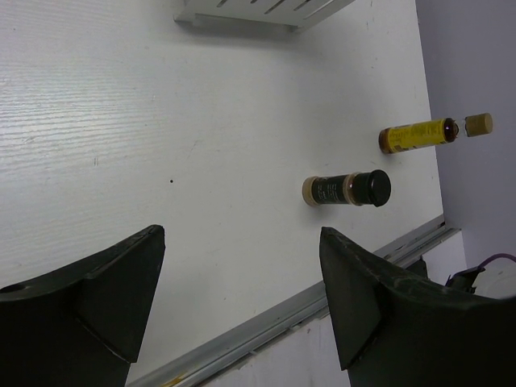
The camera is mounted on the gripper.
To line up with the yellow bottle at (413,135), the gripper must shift right.
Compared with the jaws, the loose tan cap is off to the right.
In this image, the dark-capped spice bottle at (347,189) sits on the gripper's right.
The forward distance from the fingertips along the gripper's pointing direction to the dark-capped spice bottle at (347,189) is 15.5 cm.
